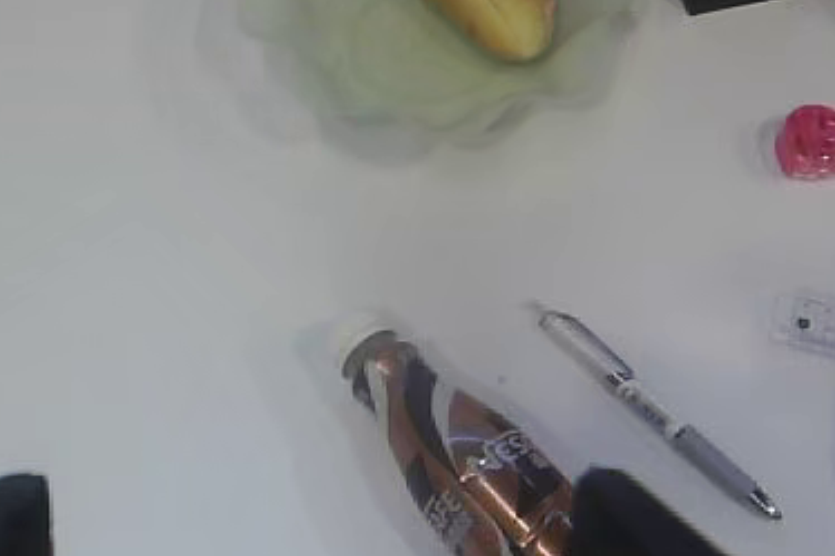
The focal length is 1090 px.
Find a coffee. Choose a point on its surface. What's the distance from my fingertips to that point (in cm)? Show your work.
Where the fingertips would meet: pixel (307, 551), depth ≈ 12.0 cm
Coffee: pixel (465, 476), depth ≈ 46.1 cm
Ahead = object depth − fingertip depth = 46.1 − 12.0 = 34.1 cm
Right of the fingertips ≈ 7.3 cm
Down from the fingertips ≈ 5.9 cm
Total distance = √(ahead² + right² + down²) = √(34.1² + 7.3² + 5.9²) = 35.4 cm
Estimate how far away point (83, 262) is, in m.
0.595
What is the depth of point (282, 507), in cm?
51.6
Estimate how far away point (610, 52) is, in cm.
63.8
